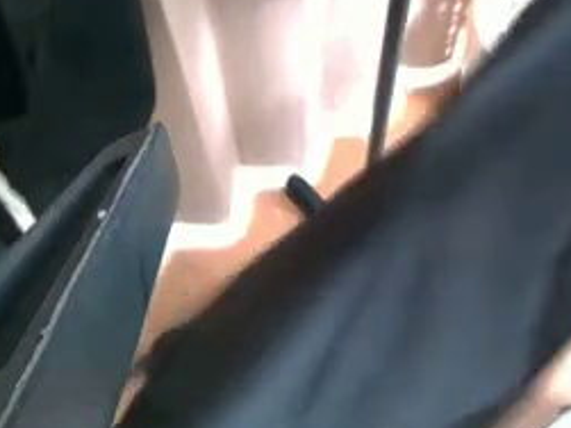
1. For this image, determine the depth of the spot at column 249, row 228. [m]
1.454m
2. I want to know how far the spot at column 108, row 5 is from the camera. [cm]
60.9cm
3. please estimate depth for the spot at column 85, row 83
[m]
0.595m
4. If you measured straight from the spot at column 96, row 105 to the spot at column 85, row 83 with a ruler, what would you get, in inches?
0.8in
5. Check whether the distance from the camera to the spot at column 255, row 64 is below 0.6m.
No
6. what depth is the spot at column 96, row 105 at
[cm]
60.6cm
